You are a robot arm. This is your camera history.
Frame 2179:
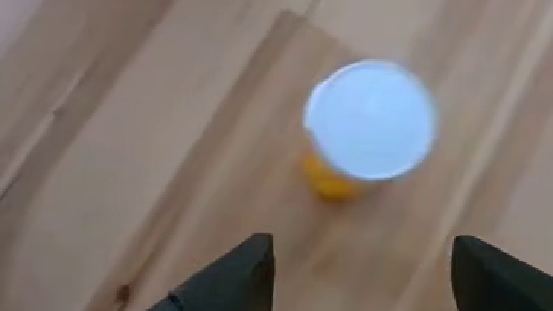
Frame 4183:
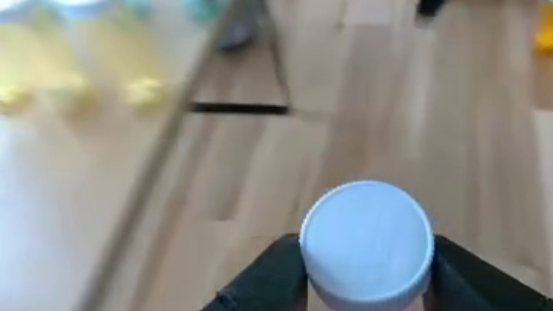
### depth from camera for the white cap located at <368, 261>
The white cap located at <368, 261> sits about 91 mm away.

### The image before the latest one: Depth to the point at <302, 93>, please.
About 173 mm from the camera.

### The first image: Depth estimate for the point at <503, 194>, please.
169 mm or so.

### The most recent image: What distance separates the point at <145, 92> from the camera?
Depth: 249 mm.

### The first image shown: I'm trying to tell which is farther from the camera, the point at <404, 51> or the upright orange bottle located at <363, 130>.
I'd go with the point at <404, 51>.

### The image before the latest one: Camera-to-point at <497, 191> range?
About 169 mm.

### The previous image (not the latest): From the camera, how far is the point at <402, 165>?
About 108 mm from the camera.

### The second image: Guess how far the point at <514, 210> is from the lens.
Depth: 331 mm.

